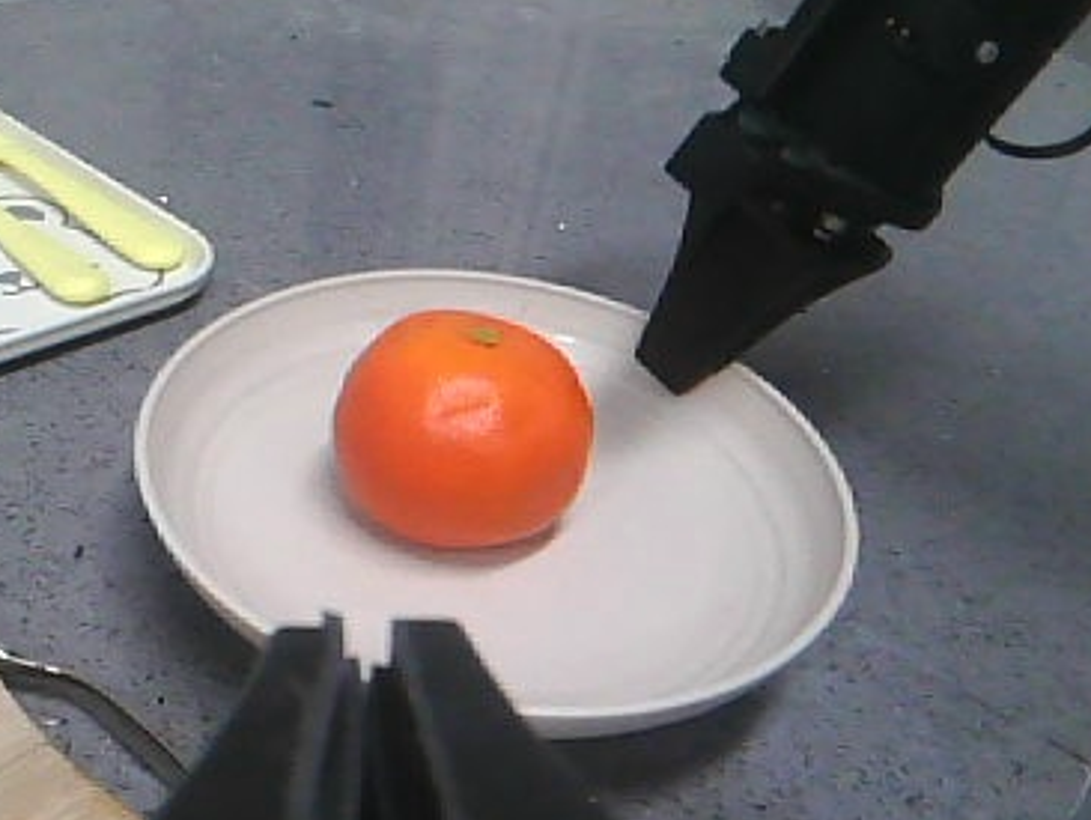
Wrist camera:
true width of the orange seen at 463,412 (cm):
7.2
